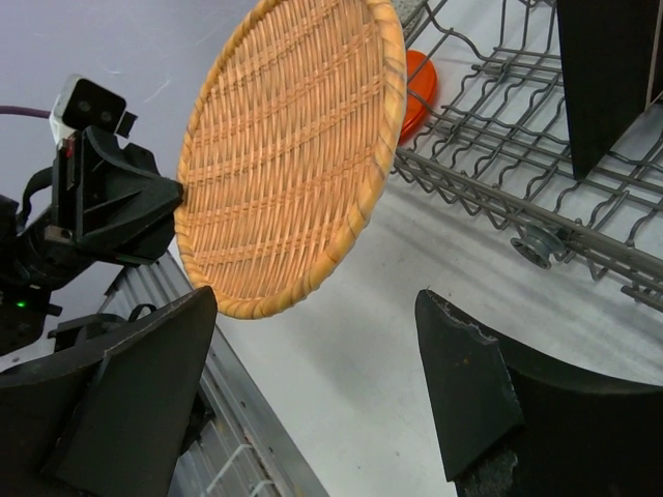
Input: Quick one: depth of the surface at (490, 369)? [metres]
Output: That's 0.08 metres.
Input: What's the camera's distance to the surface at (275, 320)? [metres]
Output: The camera is 0.48 metres from the surface at (275, 320).
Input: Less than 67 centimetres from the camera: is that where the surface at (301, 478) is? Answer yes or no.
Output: Yes
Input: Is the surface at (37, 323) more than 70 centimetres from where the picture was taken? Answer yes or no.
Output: No
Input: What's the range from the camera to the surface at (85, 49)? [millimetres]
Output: Maybe 600 millimetres.
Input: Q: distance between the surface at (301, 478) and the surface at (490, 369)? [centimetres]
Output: Looks like 35 centimetres.
